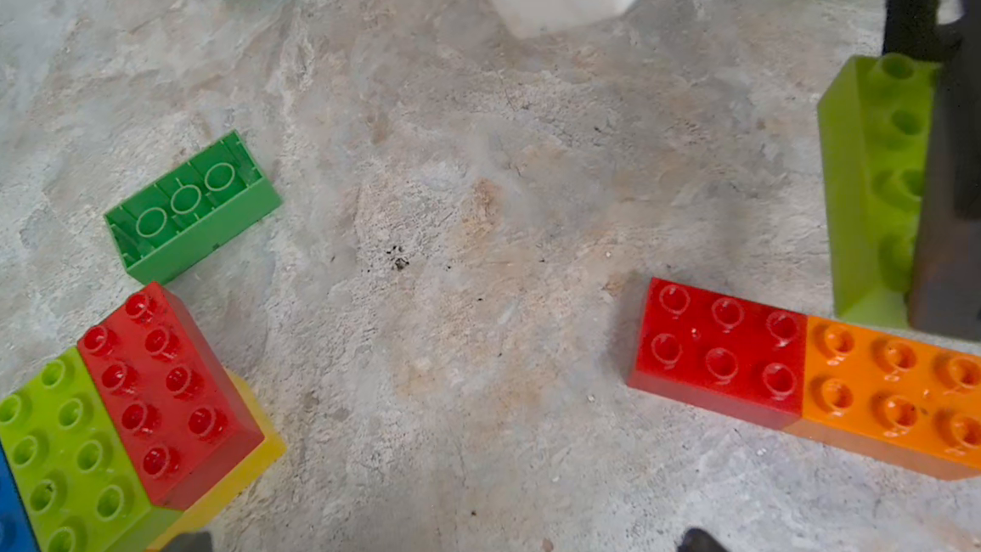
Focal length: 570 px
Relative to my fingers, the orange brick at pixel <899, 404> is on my right.
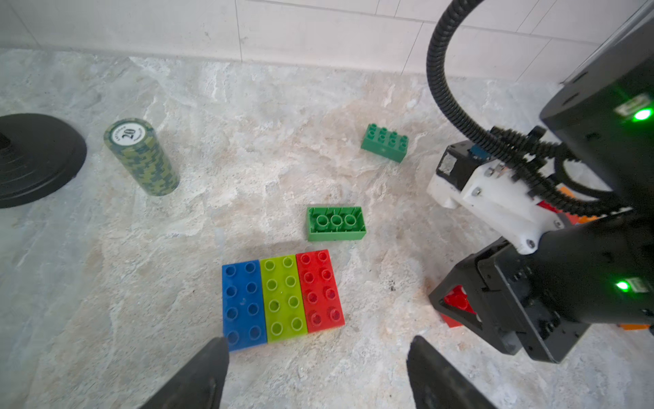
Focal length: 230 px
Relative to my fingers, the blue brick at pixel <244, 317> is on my left.
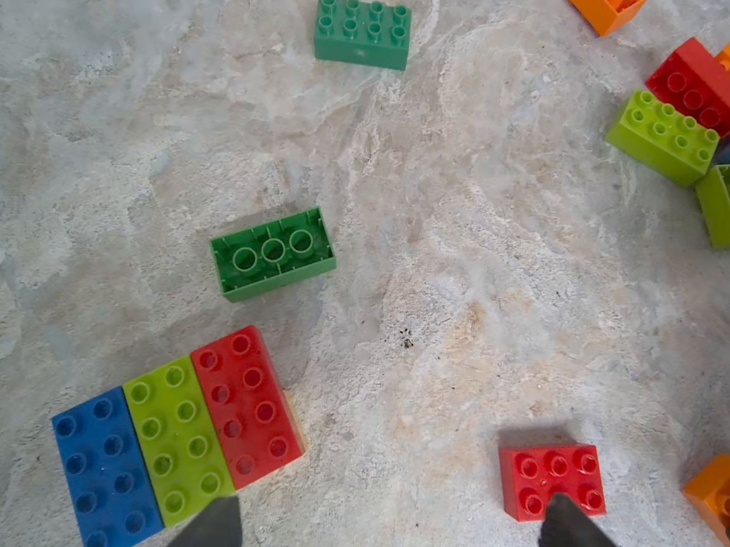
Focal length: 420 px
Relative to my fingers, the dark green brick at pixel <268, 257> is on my left.
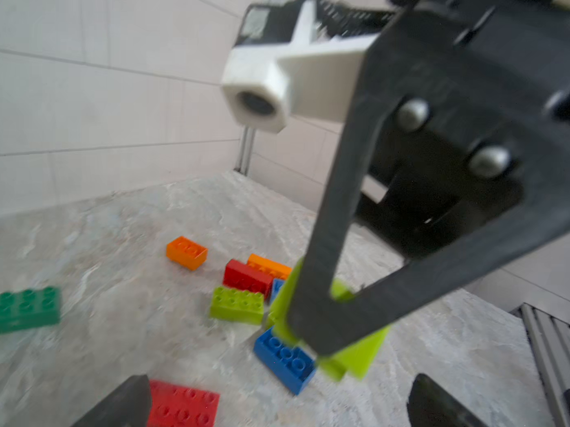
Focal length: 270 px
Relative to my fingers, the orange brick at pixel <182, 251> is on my left.
